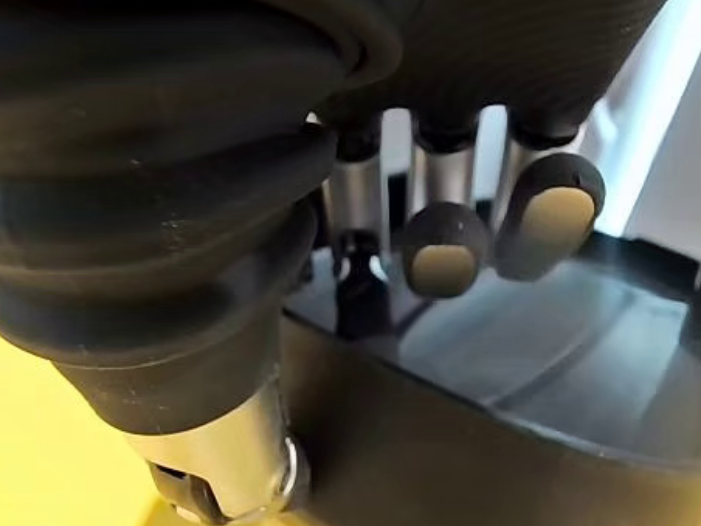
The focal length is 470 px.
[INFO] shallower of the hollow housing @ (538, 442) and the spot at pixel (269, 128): The spot at pixel (269, 128)
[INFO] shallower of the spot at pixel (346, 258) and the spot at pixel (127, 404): The spot at pixel (127, 404)
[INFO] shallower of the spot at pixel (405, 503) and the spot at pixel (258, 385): The spot at pixel (258, 385)
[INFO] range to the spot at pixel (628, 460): 3.3 in
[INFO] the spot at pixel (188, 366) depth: 2.6 in
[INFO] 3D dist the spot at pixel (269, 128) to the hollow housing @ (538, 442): 2.9 in
